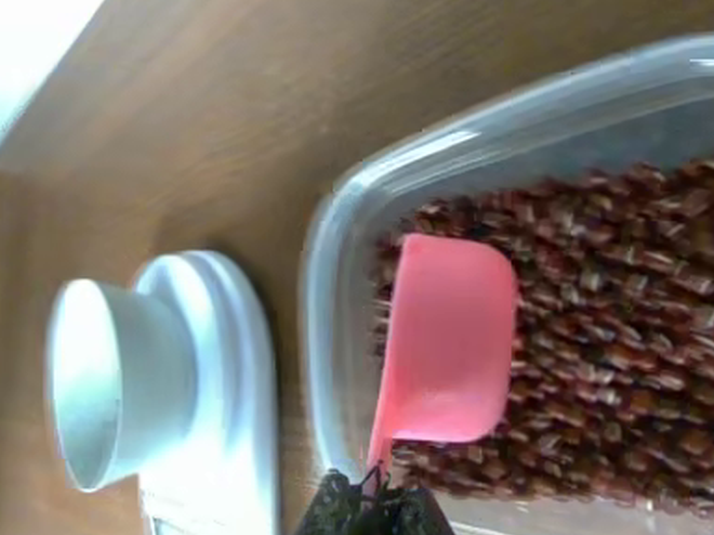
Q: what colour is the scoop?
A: Pink
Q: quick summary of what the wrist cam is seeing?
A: A scoop is held over a clear plastic container of reddish-brown beans, with a white cup on a white base beside it on a wooden surface.
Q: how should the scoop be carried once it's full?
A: Level and slowly, to avoid spilling
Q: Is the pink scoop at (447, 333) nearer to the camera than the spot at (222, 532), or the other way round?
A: pink scoop at (447, 333)
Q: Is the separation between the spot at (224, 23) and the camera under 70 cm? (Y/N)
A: Y
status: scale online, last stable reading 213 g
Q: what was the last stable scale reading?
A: The last stable reading was 213 g.
